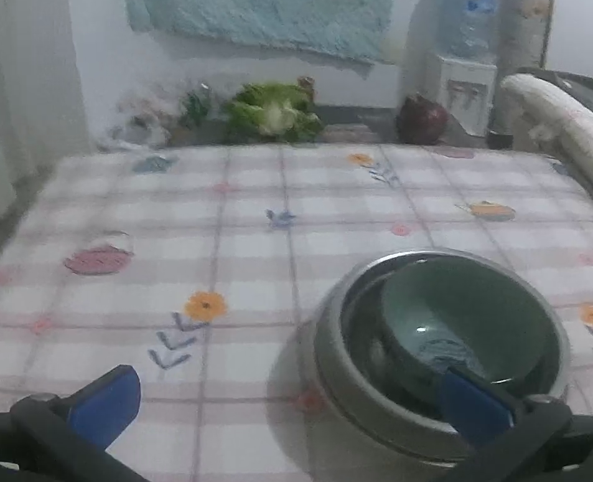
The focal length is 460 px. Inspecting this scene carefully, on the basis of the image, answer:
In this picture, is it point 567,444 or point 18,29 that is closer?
point 567,444

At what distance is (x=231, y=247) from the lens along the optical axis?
469mm

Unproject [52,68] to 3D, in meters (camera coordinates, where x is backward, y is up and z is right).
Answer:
(-1.535, 0.679, -0.938)

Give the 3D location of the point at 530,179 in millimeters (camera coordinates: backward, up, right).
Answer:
(-627, 94, 348)

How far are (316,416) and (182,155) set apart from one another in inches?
18.21

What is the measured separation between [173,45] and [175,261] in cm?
196.4

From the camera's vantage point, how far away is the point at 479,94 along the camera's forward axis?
197.1 cm

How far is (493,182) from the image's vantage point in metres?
0.611

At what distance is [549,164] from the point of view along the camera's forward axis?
0.679 meters

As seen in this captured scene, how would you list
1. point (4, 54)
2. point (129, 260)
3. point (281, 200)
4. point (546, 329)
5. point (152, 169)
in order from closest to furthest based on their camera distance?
point (546, 329), point (129, 260), point (281, 200), point (152, 169), point (4, 54)

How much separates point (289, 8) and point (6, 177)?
1442mm

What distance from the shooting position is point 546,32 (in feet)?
6.065

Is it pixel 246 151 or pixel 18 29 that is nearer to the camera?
pixel 246 151

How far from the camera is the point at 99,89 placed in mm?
1781

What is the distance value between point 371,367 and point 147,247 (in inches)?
11.39

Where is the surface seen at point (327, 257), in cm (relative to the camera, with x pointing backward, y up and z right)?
(-45.5, -1.6, 3.0)

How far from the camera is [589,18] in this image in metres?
1.855

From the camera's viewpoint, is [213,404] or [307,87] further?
[307,87]

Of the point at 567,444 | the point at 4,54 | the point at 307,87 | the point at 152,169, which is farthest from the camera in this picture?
the point at 307,87

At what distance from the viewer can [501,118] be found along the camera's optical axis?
2106 millimetres

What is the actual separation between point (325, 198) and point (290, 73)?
179.2cm

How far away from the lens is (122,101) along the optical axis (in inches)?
79.61

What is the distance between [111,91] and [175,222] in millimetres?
1698
